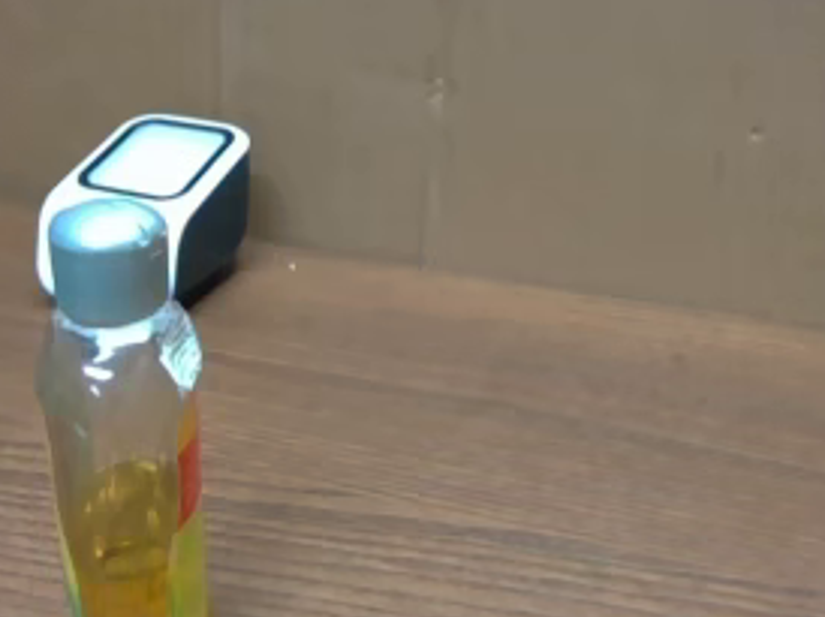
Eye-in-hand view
width (the silver cap) - 2.9cm
real distance the bottle at (121, 362) to the silver cap at (106, 233) - 3.6cm
distance camera to the bottle at (121, 362) - 26.3cm
